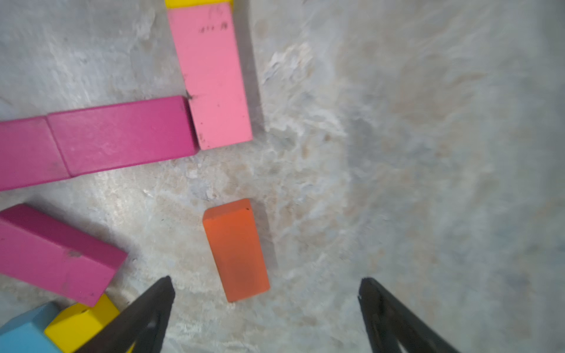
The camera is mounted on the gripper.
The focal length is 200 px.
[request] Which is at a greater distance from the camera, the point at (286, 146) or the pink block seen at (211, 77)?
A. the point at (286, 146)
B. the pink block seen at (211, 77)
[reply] A. the point at (286, 146)
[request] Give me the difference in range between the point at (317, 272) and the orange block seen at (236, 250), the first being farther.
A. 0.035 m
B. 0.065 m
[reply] A. 0.035 m
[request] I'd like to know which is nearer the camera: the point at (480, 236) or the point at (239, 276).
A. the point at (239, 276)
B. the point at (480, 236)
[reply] A. the point at (239, 276)
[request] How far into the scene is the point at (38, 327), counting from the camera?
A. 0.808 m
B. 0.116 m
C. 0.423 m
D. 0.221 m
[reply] B. 0.116 m
